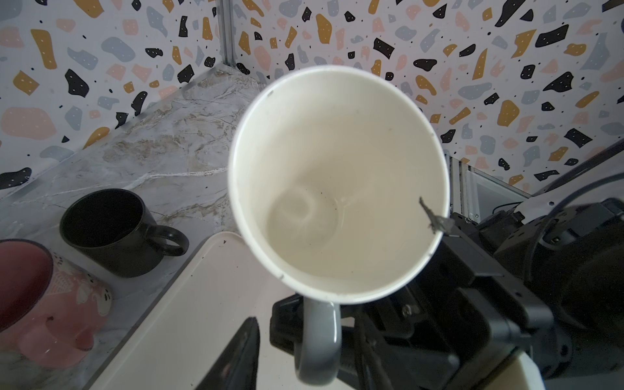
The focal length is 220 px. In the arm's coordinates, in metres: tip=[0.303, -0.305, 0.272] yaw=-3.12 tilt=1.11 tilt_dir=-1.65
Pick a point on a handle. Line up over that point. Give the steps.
Handle: at (317, 352)
Spot straight below the gripper: (306, 331)
Offset right in the picture ~ 0.002 m
Offset up in the picture ~ -0.008 m
Picture right, in the arm's axes = (cos(yaw), sin(yaw)) = (cos(-3.12), sin(-3.12)) = (-1.000, -0.022)
Picture up, in the arm's axes = (-sin(yaw), cos(yaw)) = (0.022, -1.000)
Move = offset right * picture right + offset up * picture up = 0.002 * (-1.000, -0.022) + (-0.008) * (0.022, -1.000) = (-0.002, 0.008) m
Target = tip + move = (0.303, -0.305) + (-0.002, 0.008) = (0.301, -0.297) m
Length of the move = sqrt((-0.002)**2 + 0.008**2) = 0.008 m
Lined up before moving (within 0.02 m)? 0.008 < 0.02, so yes
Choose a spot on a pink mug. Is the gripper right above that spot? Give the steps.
Pink mug: at (55, 302)
Spot straight below the gripper: (306, 331)
Offset right in the picture ~ -0.210 m
Offset up in the picture ~ 0.040 m
Picture right, in the arm's axes = (cos(yaw), sin(yaw)) = (cos(-3.12), sin(-3.12)) = (-1.000, -0.022)
Picture up, in the arm's axes = (-sin(yaw), cos(yaw)) = (0.022, -1.000)
Move = offset right * picture right + offset up * picture up = -0.210 * (-1.000, -0.022) + 0.040 * (0.022, -1.000) = (0.211, -0.035) m
Target = tip + move = (0.303, -0.305) + (0.211, -0.035) = (0.514, -0.340) m
Length of the move = sqrt(0.211**2 + (-0.035)**2) = 0.214 m
Lined up (within 0.02 m)? 0.214 >= 0.02, so no
